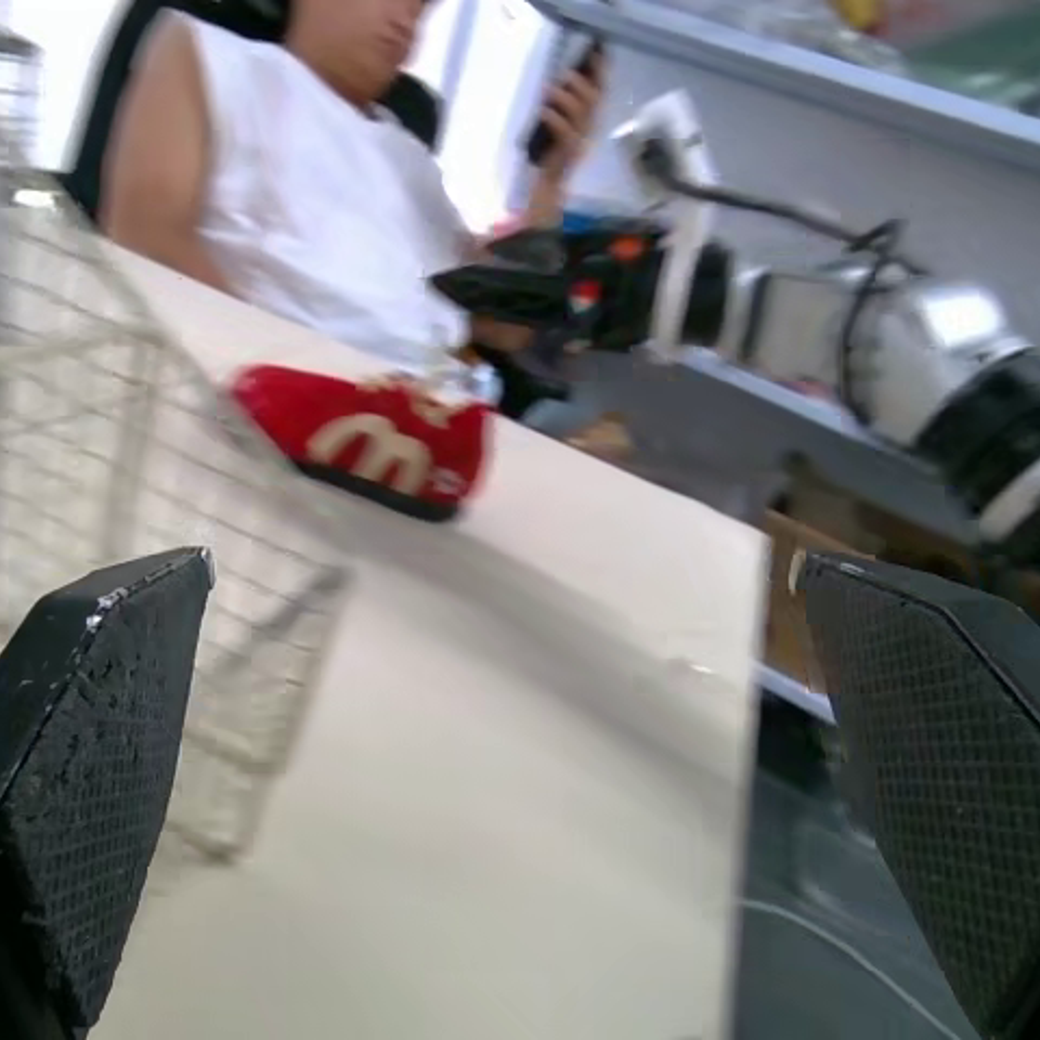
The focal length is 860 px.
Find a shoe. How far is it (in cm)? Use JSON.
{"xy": [378, 438], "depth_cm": 47.8}
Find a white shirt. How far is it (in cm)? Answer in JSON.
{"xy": [330, 217], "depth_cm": 98.9}
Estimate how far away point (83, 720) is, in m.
0.067
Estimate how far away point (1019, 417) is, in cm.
34.6
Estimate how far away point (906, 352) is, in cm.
37.2
